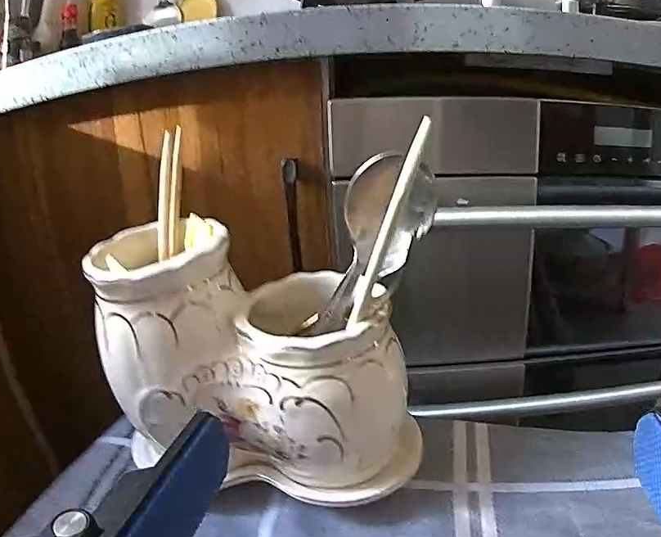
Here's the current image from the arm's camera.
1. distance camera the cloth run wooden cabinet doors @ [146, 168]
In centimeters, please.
about 48.1 centimetres
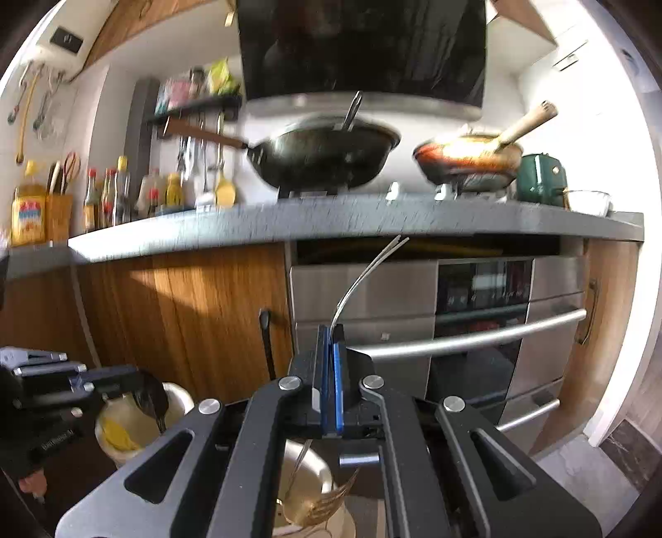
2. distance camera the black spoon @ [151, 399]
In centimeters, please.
about 13.8 centimetres
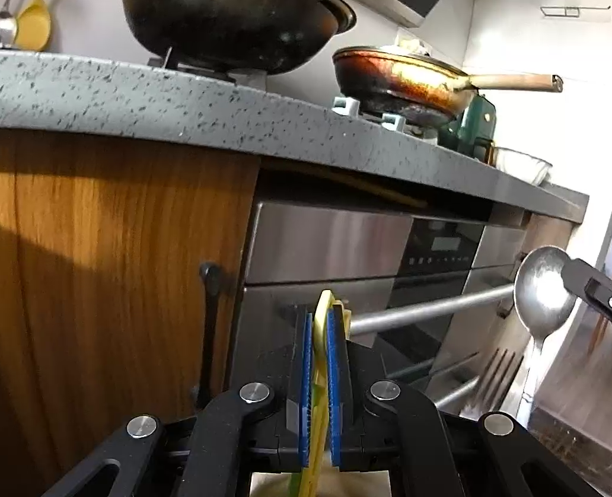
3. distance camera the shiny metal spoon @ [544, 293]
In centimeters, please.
about 17.0 centimetres
